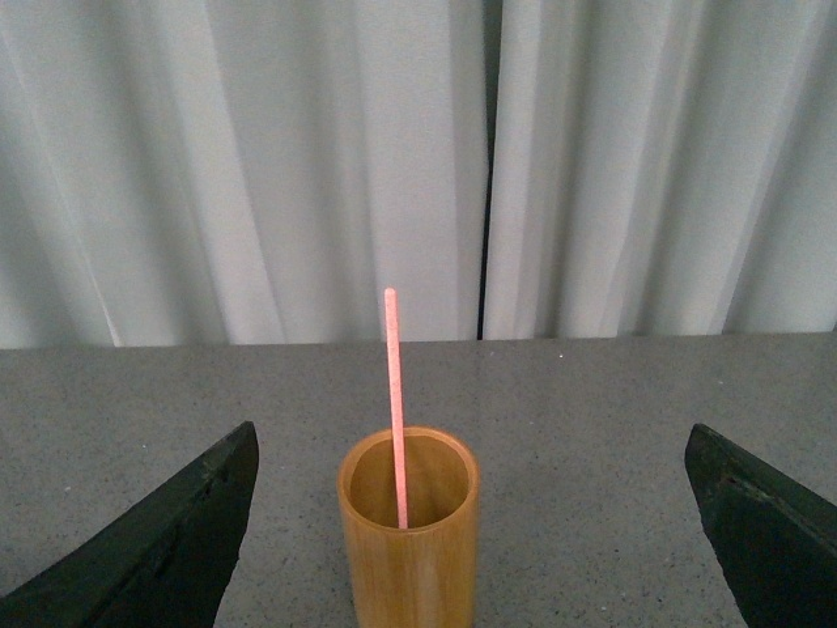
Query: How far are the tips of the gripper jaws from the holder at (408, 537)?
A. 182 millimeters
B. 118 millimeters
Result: A
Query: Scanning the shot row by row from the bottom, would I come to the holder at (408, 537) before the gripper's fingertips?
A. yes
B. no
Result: A
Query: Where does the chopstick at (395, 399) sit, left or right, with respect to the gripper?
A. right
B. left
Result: B
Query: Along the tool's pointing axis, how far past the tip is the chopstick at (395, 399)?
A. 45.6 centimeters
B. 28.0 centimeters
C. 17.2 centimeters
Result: C
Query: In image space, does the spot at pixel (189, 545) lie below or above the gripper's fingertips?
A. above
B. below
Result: B
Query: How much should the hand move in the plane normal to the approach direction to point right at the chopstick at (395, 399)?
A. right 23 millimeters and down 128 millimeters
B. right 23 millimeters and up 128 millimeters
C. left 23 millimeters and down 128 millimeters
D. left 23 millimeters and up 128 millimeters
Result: C
